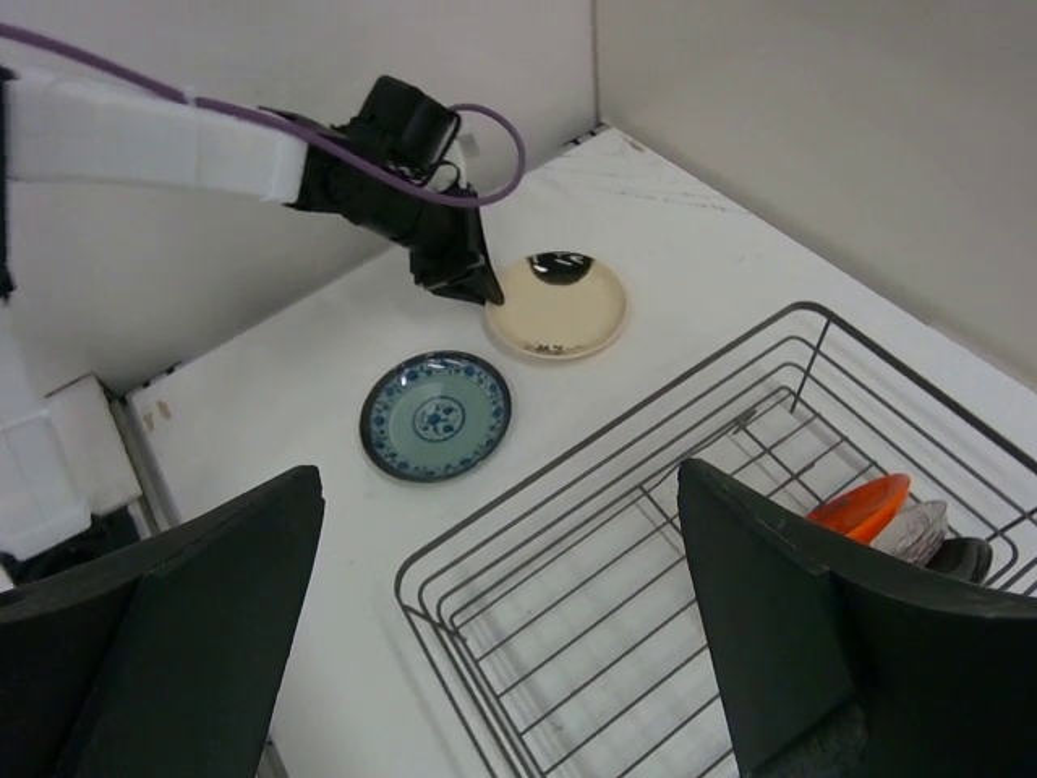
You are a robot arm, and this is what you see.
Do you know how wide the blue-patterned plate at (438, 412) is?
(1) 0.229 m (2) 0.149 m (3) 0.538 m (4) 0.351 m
(2) 0.149 m
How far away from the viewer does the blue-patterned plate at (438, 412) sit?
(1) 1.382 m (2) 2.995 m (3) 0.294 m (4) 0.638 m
(4) 0.638 m
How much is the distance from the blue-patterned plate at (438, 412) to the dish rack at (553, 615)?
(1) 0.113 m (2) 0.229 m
(2) 0.229 m
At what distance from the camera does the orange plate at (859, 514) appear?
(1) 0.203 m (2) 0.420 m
(2) 0.420 m
